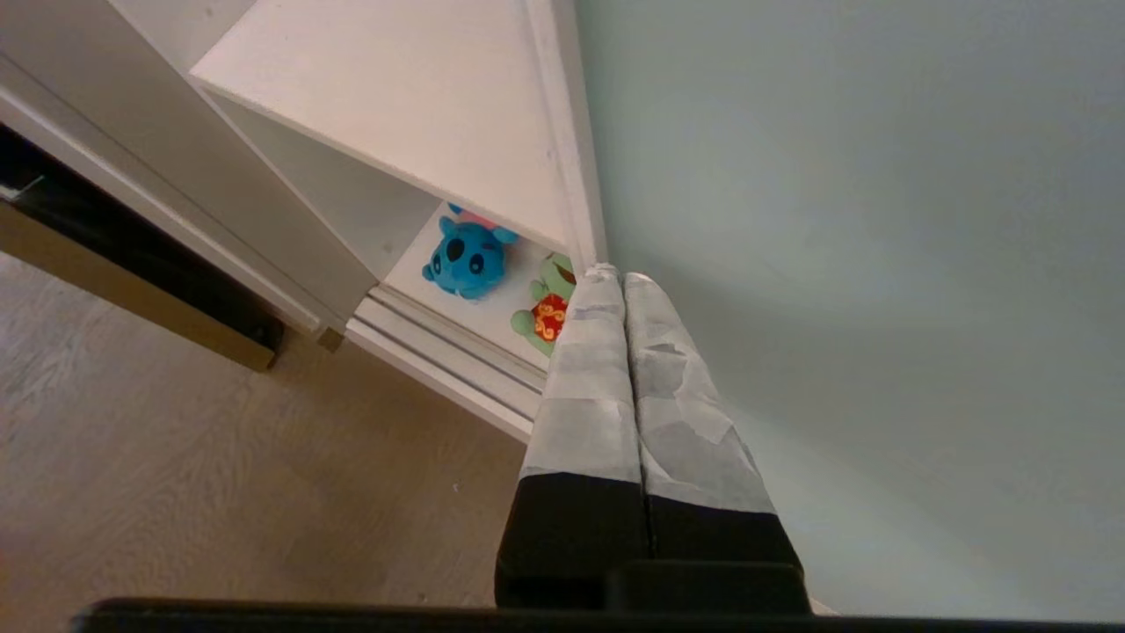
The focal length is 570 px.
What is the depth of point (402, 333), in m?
0.961
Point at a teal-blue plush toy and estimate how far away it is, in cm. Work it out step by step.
Location: (462, 269)
Opposite edges: (439, 244), (504, 268)
Size in pixels = sqrt((504 - 439)^2 + (268 - 244)^2) = 69 px
True size ≈ 11.3 cm
Distance from the camera = focal length * true size / size in pixels = 570 * 11.3 / 69 = 93.3 cm
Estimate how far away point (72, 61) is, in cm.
50.0
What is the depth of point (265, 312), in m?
1.057
